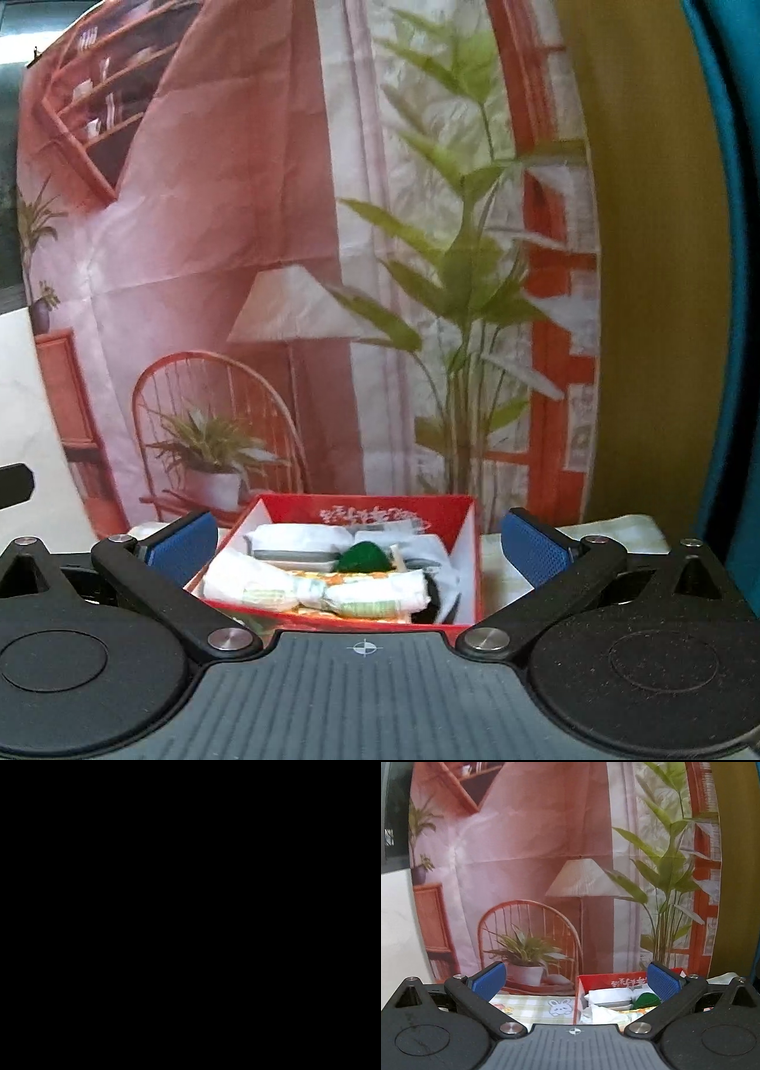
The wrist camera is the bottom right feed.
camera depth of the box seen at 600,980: 22.5 inches
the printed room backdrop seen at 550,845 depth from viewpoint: 25.8 inches
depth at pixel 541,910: 28.5 inches
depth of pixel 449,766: 23.4 inches
